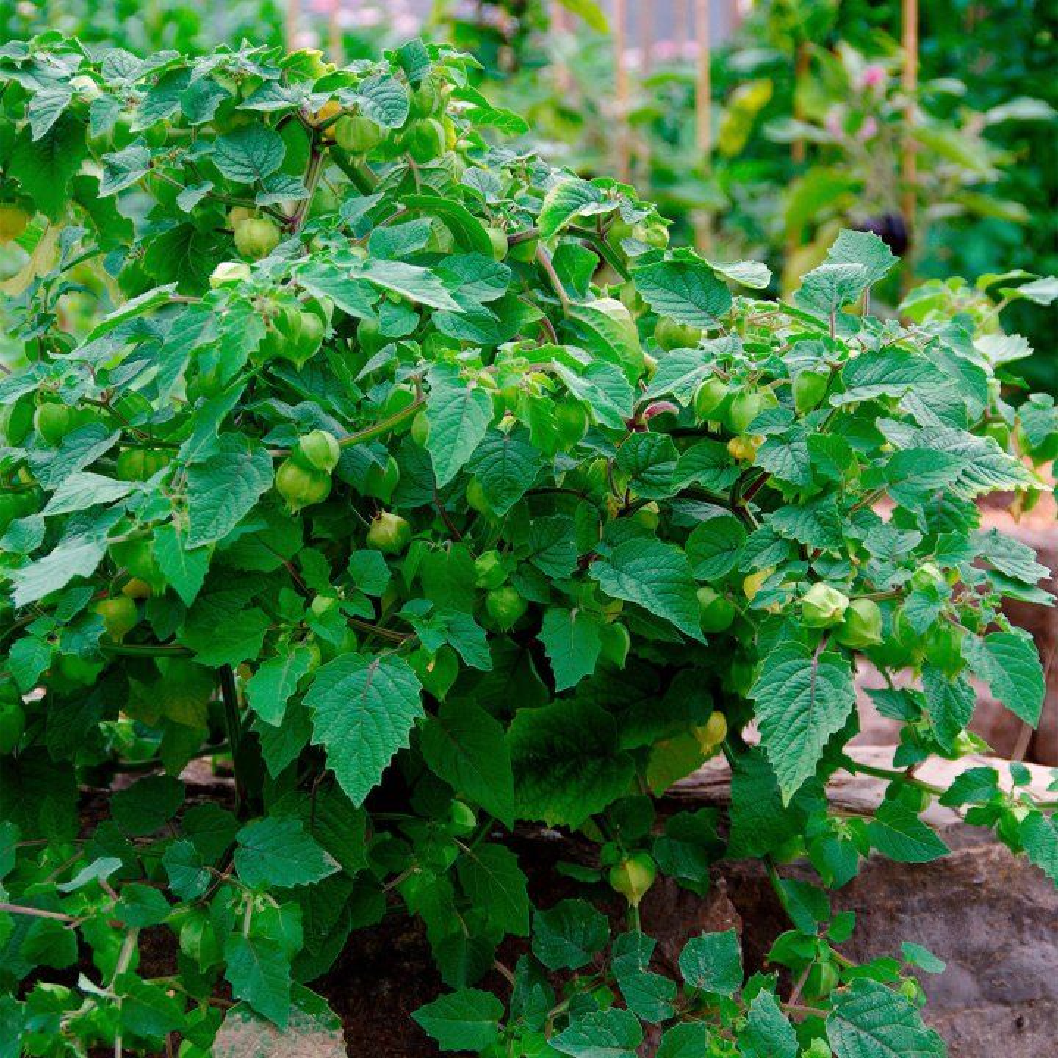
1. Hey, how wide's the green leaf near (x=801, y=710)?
5.2 cm
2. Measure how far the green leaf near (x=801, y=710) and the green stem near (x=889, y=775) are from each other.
27.2 cm
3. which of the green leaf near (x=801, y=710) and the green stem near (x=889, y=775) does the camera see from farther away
The green stem
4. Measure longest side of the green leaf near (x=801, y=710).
8.1 cm
